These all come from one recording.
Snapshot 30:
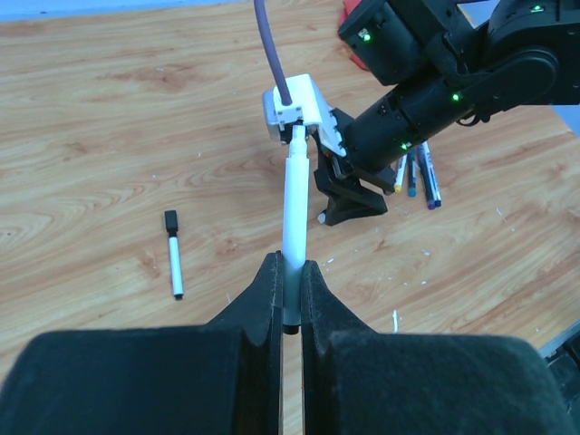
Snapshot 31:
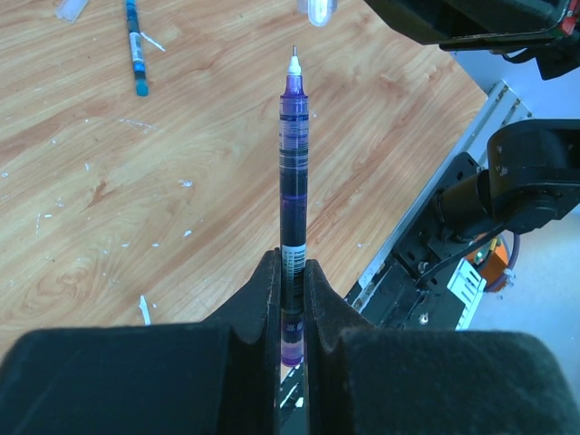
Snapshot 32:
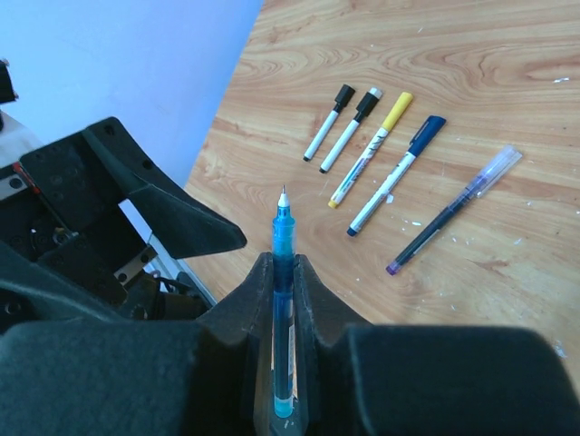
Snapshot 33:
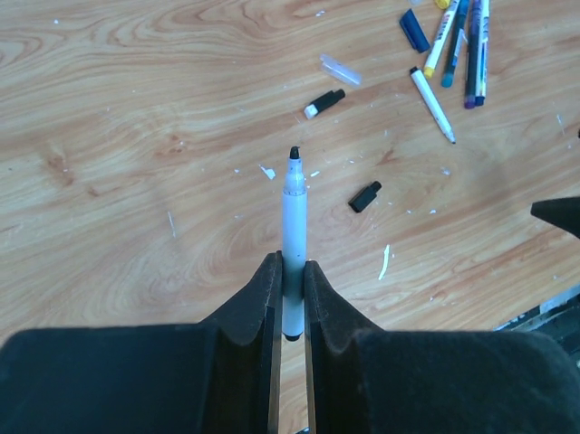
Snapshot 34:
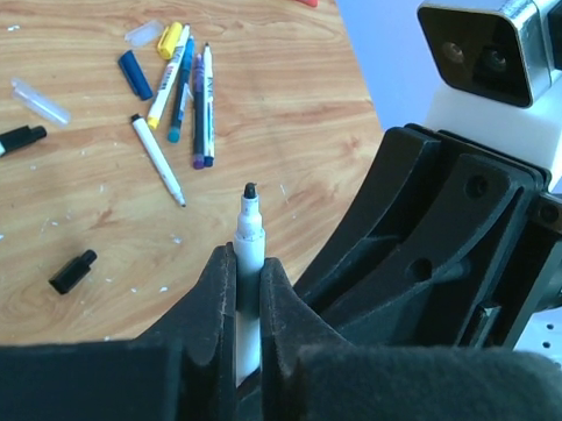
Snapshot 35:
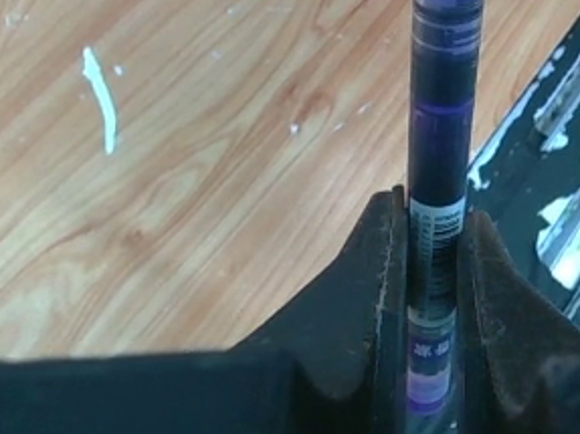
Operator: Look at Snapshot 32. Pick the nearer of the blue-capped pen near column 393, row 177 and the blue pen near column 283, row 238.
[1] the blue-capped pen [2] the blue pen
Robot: [2]
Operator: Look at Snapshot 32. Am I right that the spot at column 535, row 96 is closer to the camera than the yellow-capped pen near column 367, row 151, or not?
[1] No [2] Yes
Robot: [2]
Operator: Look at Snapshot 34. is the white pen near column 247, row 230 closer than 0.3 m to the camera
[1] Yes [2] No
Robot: [1]
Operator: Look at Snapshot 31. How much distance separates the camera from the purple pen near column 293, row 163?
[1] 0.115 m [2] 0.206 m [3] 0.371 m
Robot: [1]
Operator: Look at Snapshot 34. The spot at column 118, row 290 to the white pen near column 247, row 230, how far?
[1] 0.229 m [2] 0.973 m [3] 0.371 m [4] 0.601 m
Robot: [1]
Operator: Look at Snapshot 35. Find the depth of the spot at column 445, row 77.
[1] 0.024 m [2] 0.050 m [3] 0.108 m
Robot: [3]
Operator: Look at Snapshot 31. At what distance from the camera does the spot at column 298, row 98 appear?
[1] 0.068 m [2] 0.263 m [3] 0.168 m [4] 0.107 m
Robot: [4]
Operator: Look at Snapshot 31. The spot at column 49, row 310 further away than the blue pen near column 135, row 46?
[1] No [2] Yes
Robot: [1]
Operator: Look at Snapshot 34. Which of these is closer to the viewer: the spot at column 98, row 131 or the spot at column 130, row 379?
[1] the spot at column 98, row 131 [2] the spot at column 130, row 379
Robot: [2]
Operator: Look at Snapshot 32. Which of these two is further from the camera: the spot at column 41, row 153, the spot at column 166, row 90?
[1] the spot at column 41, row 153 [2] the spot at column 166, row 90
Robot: [2]
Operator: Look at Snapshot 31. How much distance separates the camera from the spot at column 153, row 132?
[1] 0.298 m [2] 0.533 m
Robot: [1]
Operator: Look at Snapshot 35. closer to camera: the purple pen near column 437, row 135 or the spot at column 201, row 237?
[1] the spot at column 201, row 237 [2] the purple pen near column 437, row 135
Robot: [2]
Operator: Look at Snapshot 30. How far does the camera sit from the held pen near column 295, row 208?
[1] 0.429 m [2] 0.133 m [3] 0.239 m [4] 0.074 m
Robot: [2]
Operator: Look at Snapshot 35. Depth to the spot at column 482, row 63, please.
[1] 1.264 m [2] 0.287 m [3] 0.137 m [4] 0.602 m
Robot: [2]
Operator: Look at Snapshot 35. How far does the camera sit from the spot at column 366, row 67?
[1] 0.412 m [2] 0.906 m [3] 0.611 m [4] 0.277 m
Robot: [4]
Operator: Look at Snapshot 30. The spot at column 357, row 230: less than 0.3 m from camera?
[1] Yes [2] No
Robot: [2]
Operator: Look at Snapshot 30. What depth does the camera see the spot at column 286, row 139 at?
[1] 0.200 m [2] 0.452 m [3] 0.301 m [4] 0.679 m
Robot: [3]
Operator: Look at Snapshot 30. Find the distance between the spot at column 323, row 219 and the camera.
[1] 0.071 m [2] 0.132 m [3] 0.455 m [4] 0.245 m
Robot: [3]
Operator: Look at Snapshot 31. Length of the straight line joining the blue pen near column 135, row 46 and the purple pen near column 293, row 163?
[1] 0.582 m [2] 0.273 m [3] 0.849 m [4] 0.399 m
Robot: [2]
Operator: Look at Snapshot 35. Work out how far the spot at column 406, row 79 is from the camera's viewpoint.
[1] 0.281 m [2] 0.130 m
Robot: [1]
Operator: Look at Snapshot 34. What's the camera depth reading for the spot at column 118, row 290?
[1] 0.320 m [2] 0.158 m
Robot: [1]
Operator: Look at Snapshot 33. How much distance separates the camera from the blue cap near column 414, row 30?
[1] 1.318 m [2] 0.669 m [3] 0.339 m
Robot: [3]
